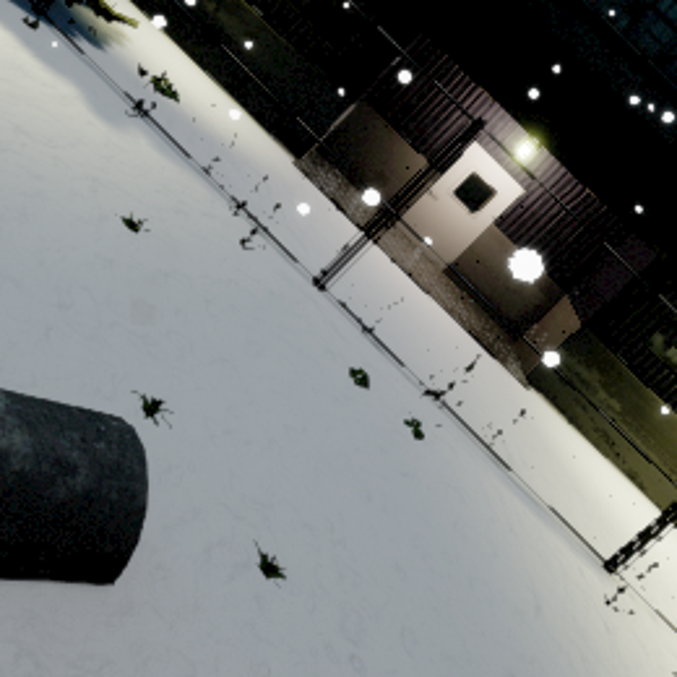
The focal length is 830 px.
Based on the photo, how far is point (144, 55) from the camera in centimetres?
1310

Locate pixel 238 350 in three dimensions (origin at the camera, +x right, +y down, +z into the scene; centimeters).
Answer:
(-97, 4, 825)

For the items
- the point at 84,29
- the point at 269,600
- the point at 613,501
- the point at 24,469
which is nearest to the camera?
the point at 24,469

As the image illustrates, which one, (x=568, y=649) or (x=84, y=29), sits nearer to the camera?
(x=568, y=649)

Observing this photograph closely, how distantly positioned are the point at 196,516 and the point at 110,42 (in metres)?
8.82

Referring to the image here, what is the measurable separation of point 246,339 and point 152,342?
1548mm

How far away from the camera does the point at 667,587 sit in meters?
13.7

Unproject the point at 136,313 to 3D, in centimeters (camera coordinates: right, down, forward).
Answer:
(-174, -26, 725)

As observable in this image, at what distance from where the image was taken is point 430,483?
31.4 ft

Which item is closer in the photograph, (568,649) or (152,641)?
(152,641)

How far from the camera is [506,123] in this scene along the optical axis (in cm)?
1697

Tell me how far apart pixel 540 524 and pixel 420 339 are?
325 cm

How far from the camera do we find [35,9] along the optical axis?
10.6 m

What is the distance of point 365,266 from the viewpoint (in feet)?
45.8

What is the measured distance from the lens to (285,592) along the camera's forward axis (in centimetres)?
624

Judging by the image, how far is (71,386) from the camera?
5.92m

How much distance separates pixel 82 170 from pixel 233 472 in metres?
3.63

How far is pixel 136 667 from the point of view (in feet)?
15.8

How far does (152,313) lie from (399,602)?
3115 millimetres

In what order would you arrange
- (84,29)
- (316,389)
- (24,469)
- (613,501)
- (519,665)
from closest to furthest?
(24,469) < (519,665) < (316,389) < (84,29) < (613,501)

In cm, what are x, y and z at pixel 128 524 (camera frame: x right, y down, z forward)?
(-116, 96, 493)

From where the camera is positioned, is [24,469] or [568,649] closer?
[24,469]

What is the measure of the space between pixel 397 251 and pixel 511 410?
384 cm
